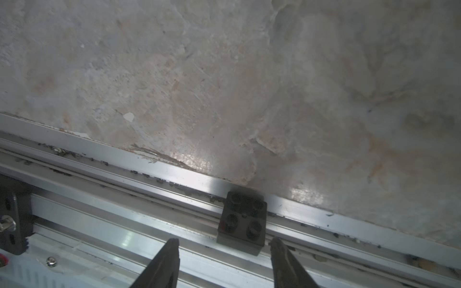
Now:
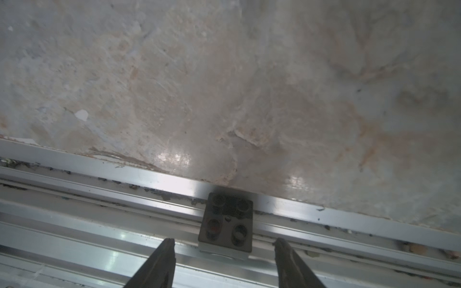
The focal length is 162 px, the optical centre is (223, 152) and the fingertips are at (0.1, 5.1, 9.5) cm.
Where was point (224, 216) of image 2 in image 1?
[241, 213]
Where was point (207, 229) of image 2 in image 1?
[226, 222]
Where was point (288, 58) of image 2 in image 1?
[307, 80]
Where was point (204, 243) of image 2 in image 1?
[223, 234]
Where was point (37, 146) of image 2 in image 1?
[89, 139]
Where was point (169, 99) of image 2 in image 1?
[202, 108]
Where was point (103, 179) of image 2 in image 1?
[135, 171]
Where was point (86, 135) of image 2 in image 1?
[130, 133]
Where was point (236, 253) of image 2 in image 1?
[250, 246]
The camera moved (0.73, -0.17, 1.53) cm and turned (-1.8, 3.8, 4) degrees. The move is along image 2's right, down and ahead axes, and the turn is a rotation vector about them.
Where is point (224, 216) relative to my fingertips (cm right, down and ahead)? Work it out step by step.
Match in image 1: (241, 213)
Lens distortion: small
With the camera's turn undone = (241, 213) rotated by (1.8, -3.8, -4) degrees = (234, 206)
Disparity in x = 234 - 224 = 10 px
Pixels from centre = 234 - 223 = 11 px
Depth = (focal length * move right - pixels from centre * move ahead) / disparity = (162 * 0.73 - 11 * 1.53) / 10 = (118.26 - 16.83) / 10 = 101.43 / 10 = 10.1 cm
Right of the camera ~ 0.1 cm
Down from the camera ~ 3.7 cm
From the fingertips = (right, down, depth) - fingertips = (0.1, 3.7, 10.1) - (0.1, 5.1, 9.5) = (0.0, -1.4, 0.6) cm
Would the fingertips close on that exact spot? maybe
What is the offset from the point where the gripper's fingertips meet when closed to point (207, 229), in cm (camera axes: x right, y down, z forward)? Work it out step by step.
Match in image 1: (226, 222)
Lens distortion: small
With the camera's turn undone = (226, 222) rotated by (1.8, -3.8, -4) degrees = (220, 216)
Disparity in x = 220 - 207 = 13 px
Pixels from centre = 220 - 223 = -3 px
Depth = (focal length * move right - pixels from centre * move ahead) / disparity = (162 * 0.73 - (-3) * 1.53) / 13 = (118.26 - (-4.59)) / 13 = 122.85 / 13 = 9.4 cm
Right of the camera ~ -0.9 cm
Down from the camera ~ 4.2 cm
From the fingertips = (right, down, depth) - fingertips = (-0.9, 4.2, 9.4) - (0.1, 5.1, 9.5) = (-1.0, -0.9, -0.1) cm
Would the fingertips close on that exact spot? yes
